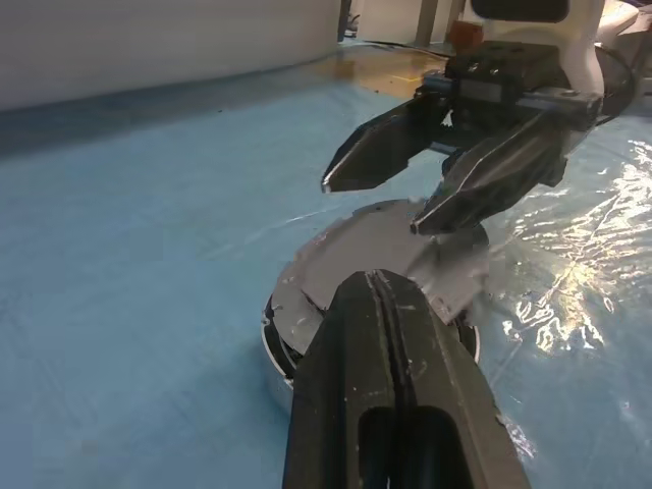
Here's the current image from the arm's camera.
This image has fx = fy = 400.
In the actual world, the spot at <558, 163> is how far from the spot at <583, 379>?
Roughly 11.1 cm.
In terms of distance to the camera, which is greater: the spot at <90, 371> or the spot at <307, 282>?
The spot at <90, 371>.
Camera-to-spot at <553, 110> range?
Roughly 15.4 cm.
